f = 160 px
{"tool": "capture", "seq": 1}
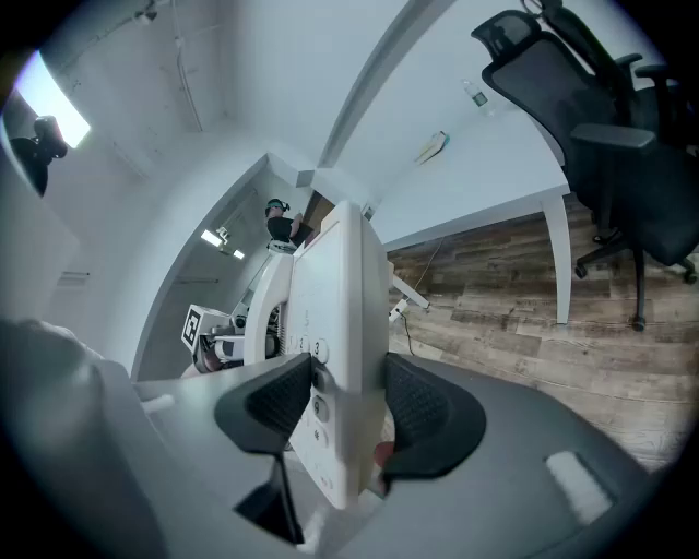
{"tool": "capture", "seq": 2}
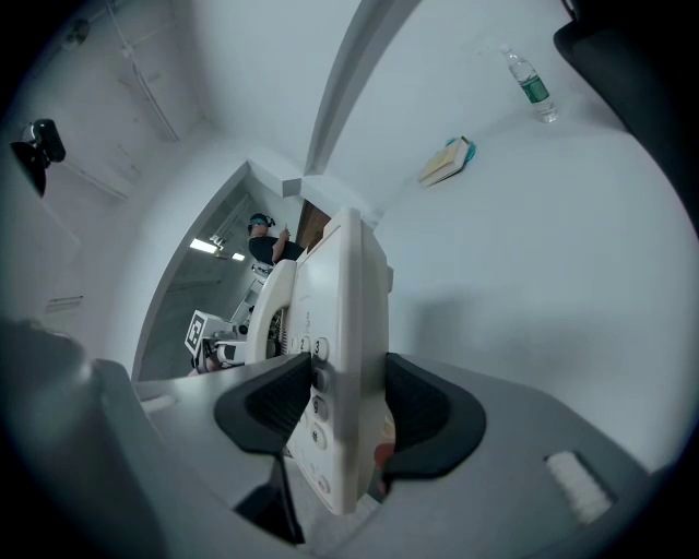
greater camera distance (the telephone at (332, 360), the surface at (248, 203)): The surface at (248, 203)
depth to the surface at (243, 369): 6.3 centimetres
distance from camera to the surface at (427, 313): 29.2 centimetres
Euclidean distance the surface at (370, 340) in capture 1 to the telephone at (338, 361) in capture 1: 2.2 centimetres
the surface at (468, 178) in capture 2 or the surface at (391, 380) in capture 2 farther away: The surface at (468, 178) in capture 2
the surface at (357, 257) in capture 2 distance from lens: 9.7 centimetres
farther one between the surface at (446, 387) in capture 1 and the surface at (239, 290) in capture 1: The surface at (239, 290) in capture 1
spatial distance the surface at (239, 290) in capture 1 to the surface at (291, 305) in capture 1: 640.7 centimetres
